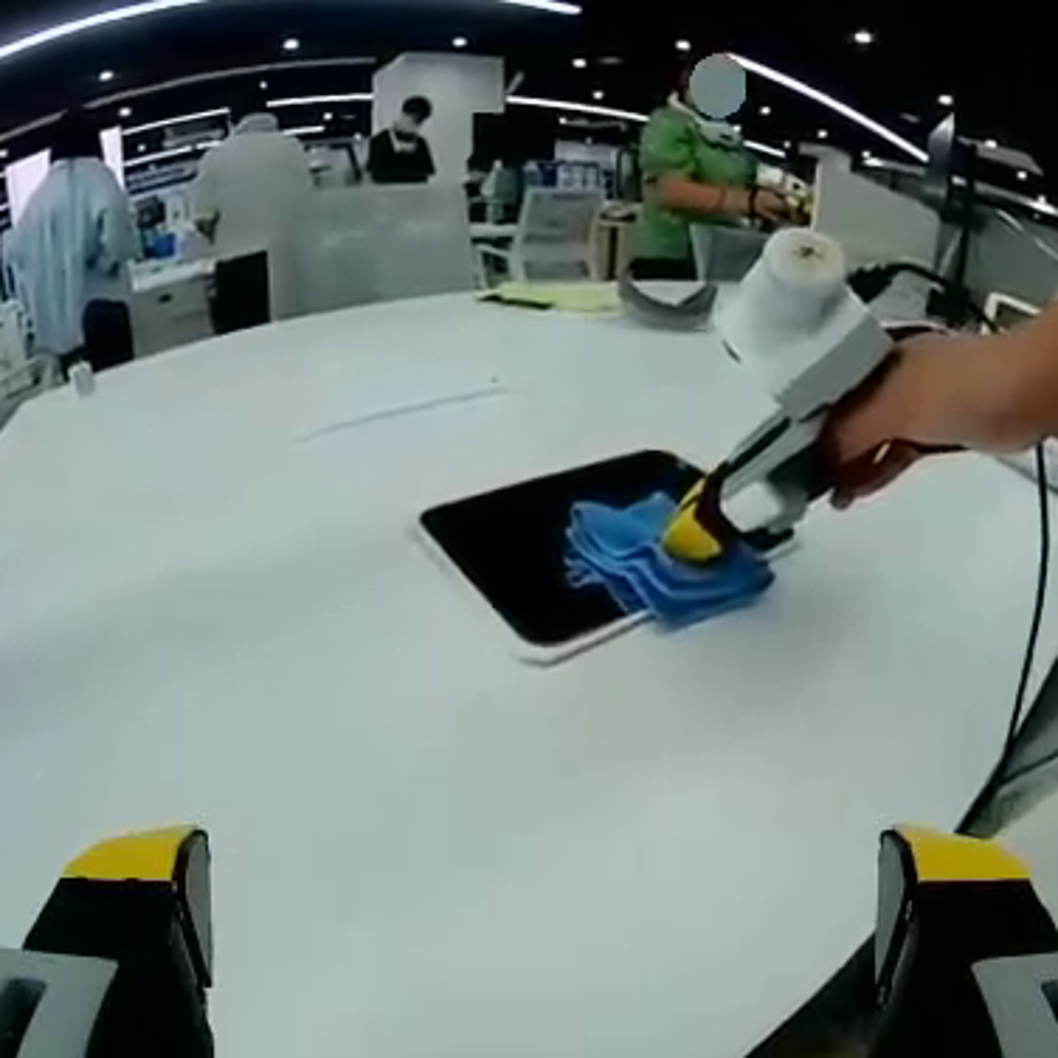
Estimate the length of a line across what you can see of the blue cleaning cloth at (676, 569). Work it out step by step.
Real size: about 12.2 cm
Edge pixels: (572, 514), (741, 603)
Apparent size = sqrt((741 - 572)^2 + (603 - 514)^2) = 191 px
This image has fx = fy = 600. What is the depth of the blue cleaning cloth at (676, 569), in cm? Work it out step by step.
Depth = focal length * real size / apparent size = 600 * 12.2 / 191 = 38.3 cm
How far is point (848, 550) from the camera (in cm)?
40.5
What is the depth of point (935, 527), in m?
0.44
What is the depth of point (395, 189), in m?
1.09
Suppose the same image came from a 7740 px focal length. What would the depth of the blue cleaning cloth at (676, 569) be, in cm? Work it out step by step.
Depth = focal length * real size / apparent size = 7740 * 12.2 / 191 = 494.4 cm
